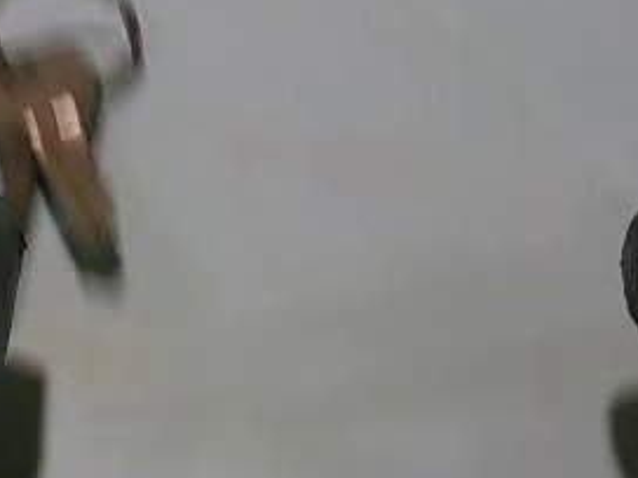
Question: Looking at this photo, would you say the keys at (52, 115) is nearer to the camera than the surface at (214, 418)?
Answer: no

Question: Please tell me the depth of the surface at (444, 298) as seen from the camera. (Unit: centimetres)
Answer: 13.5

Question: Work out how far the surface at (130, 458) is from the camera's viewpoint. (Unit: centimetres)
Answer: 11.2

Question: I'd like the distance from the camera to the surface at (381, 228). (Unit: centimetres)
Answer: 14.4

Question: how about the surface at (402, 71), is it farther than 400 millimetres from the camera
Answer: no

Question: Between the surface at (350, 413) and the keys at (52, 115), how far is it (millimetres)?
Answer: 65

